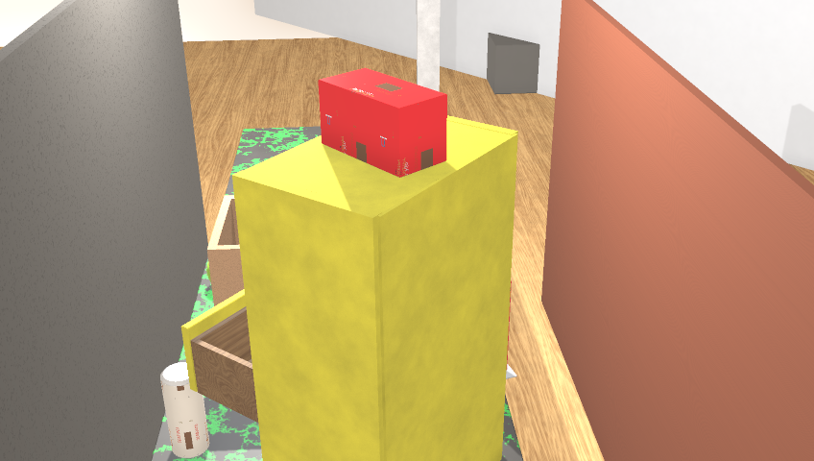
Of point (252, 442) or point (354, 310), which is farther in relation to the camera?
point (252, 442)

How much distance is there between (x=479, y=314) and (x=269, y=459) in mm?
316

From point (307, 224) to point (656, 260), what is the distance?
1.013 meters

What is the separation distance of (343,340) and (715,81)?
11.212 ft

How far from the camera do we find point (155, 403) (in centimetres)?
188.8

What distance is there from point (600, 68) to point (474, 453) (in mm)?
1159

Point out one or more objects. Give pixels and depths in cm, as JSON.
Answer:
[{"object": "can", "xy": [183, 413], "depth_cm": 121.4}]

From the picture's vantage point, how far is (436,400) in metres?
1.030

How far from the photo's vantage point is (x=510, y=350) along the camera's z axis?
2562 millimetres

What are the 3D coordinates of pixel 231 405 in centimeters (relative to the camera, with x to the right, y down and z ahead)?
(-22.6, 22.6, 113.8)

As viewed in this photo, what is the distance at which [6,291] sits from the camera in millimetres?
1109

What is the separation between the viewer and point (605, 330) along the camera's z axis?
208.7 cm

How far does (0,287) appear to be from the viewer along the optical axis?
1.092 meters

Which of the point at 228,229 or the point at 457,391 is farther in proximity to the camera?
the point at 228,229

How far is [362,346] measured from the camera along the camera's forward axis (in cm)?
90.8

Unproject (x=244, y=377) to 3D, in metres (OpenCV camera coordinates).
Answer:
(-0.202, 0.183, 1.098)

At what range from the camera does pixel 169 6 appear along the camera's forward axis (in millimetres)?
2199

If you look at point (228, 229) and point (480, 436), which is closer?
point (480, 436)
